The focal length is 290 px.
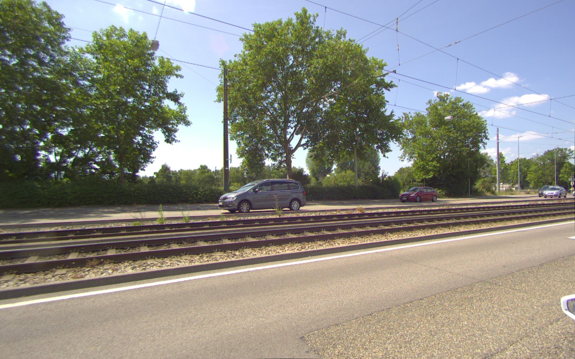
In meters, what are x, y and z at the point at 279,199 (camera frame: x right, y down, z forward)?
(-0.55, 0.90, 15.47)

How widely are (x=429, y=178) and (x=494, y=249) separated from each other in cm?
4398

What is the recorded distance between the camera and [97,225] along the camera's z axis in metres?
9.22

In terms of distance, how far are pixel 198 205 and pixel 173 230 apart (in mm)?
11677

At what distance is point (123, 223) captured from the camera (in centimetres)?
1030

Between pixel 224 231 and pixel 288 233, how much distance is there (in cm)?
186

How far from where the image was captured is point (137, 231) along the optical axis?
844cm

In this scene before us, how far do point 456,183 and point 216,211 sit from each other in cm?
4249

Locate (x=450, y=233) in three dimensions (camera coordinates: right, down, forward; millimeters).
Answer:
(4657, 1445, 8536)

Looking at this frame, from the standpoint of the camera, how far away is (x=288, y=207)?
661 inches

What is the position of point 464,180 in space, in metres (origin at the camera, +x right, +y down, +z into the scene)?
(27.99, -0.19, 47.23)

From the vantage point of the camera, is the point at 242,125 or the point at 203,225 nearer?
the point at 203,225

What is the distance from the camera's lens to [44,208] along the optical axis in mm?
16511

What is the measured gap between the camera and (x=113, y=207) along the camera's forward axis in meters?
17.8

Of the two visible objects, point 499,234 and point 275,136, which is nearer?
point 499,234

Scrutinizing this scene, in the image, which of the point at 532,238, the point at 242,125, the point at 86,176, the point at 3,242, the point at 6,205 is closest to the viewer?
the point at 3,242

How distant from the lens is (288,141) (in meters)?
30.9

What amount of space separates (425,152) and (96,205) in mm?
39866

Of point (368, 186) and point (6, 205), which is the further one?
point (368, 186)

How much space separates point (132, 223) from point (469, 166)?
5220 cm

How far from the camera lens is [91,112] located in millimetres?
20172

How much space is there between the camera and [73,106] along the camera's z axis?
80.8 ft

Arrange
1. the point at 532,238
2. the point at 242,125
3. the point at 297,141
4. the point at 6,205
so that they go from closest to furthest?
the point at 532,238 → the point at 6,205 → the point at 297,141 → the point at 242,125
